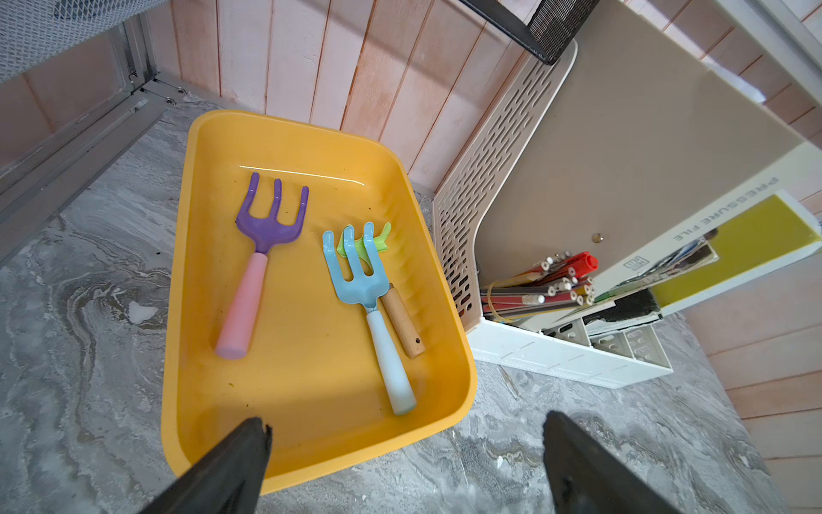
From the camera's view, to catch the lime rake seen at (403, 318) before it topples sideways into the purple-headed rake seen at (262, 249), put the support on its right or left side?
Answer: left
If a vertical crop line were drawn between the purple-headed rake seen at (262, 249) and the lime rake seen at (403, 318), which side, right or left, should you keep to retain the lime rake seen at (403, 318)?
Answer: right
